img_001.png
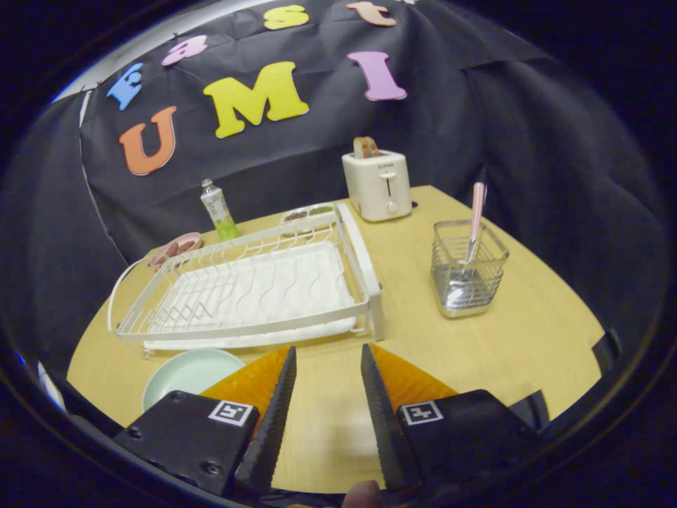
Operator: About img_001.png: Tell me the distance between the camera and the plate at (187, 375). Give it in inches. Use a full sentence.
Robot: The camera is separated from the plate at (187, 375) by 7.8 inches.
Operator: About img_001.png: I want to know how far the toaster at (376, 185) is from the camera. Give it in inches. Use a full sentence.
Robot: Looking through the camera, the toaster at (376, 185) is about 18.0 inches away.
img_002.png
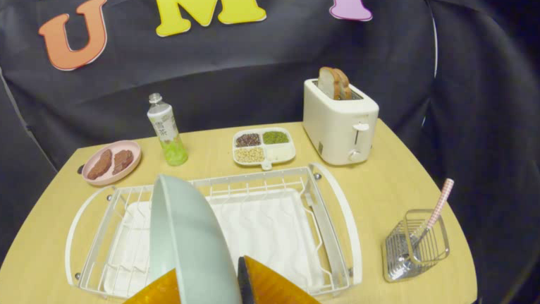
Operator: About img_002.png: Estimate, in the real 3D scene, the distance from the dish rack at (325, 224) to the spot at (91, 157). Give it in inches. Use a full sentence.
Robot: A straight line from the dish rack at (325, 224) to the spot at (91, 157) would be 26.9 inches long.
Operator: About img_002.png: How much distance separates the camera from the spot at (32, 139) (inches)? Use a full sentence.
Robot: The spot at (32, 139) sits 21.2 inches from the camera.
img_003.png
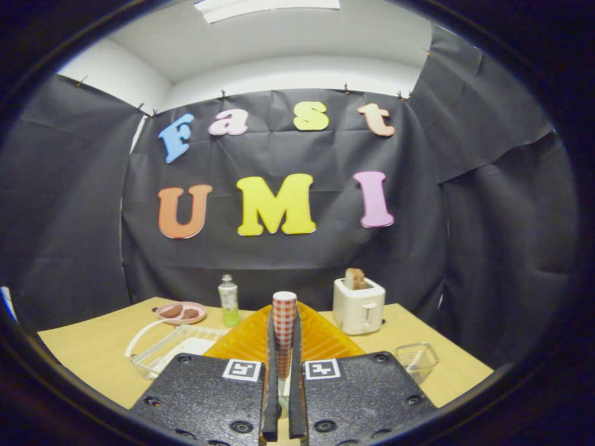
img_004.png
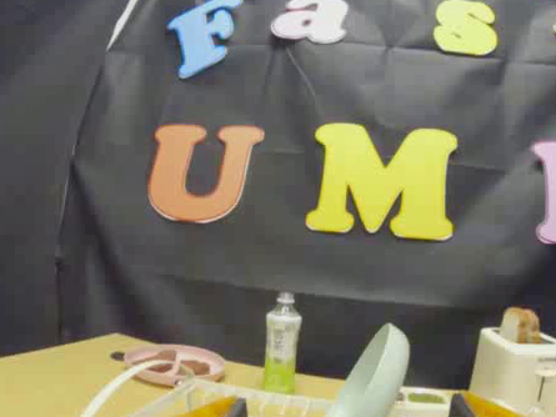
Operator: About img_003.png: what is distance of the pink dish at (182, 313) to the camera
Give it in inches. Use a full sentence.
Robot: The camera's distance to the pink dish at (182, 313) comes out to 22.3 inches.
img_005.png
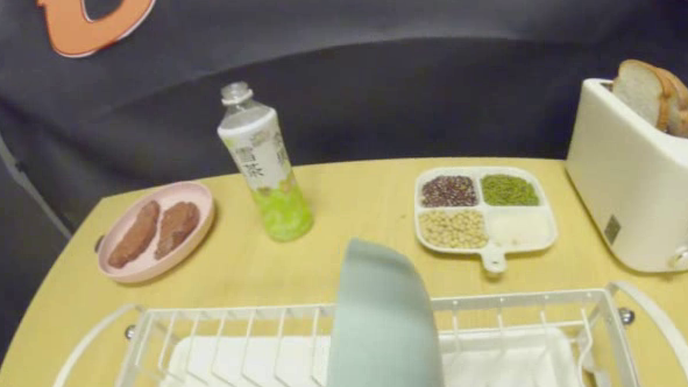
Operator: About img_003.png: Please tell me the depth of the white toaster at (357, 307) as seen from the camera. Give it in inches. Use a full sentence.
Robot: The photo places the white toaster at (357, 307) at a depth of 18.9 inches.
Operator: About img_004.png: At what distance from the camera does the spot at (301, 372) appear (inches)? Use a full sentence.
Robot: Seen from the camera, the spot at (301, 372) lies at a depth of 32.8 inches.
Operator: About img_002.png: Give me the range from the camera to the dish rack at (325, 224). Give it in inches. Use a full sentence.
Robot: The distance between the lens and the dish rack at (325, 224) is 13.4 inches.
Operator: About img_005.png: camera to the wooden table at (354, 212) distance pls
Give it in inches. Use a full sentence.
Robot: The camera's distance to the wooden table at (354, 212) comes out to 18.7 inches.
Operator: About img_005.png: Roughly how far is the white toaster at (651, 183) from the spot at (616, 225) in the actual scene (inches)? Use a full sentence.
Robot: As the crow flies, the white toaster at (651, 183) to the spot at (616, 225) is 3.3 inches.
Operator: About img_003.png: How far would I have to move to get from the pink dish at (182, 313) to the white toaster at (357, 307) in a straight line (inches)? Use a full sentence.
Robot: In the real scene, the pink dish at (182, 313) and the white toaster at (357, 307) are separated by 23.6 inches, point to point.
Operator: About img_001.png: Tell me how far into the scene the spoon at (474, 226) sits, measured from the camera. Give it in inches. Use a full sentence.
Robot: The spoon at (474, 226) is at a depth of 9.0 inches.
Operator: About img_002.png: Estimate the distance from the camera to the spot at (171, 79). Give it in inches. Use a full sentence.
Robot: The spot at (171, 79) has a depth from the camera of 24.8 inches.
